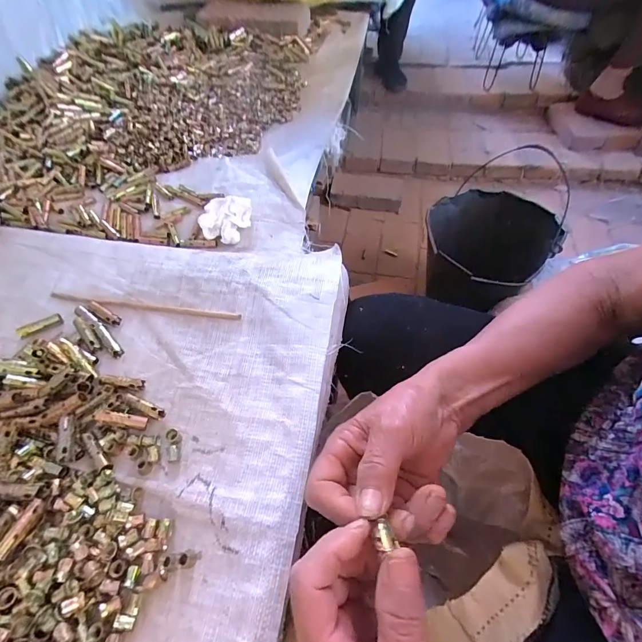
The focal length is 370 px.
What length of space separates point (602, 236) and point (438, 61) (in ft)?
4.185

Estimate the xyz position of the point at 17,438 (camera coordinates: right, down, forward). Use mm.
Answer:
(-258, 99, 312)

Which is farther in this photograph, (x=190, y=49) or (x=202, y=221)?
(x=190, y=49)

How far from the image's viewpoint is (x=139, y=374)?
350 mm

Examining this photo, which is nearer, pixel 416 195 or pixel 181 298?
pixel 181 298

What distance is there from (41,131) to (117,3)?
1.267 feet

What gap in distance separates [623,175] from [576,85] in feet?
2.895

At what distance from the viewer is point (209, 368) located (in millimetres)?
359

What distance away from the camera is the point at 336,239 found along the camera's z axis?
48.91 inches

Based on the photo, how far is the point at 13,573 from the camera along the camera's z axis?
248 millimetres

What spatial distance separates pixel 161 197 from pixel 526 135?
5.640ft

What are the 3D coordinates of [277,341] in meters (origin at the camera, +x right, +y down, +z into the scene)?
(-0.042, 0.020, 0.360)

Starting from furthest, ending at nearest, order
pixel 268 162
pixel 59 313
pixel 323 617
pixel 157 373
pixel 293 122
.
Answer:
pixel 293 122 > pixel 268 162 > pixel 59 313 > pixel 157 373 > pixel 323 617

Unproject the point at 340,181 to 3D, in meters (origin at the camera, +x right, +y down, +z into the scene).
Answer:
(0.068, -0.479, 1.256)

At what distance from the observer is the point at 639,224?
4.210 ft

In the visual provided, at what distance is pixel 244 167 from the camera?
0.520 meters

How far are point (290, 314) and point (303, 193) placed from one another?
0.216 m

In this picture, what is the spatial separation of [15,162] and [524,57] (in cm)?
218.8

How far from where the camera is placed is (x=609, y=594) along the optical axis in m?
0.260

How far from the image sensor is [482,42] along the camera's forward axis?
2.023m

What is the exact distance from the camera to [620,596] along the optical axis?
25.7 cm

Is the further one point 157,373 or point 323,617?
point 157,373

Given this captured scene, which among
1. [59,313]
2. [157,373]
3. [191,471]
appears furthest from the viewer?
[59,313]
